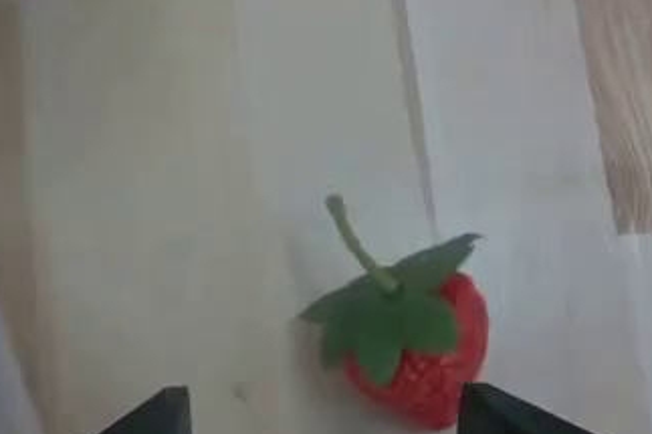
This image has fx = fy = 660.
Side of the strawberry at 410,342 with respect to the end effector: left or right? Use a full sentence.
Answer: The strawberry at 410,342 lies to the gripper's right.
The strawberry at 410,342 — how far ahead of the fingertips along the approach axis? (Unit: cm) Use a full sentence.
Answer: Counting only the direction the gripper points, the strawberry at 410,342 is ahead of the jaw tips by 3 centimeters.
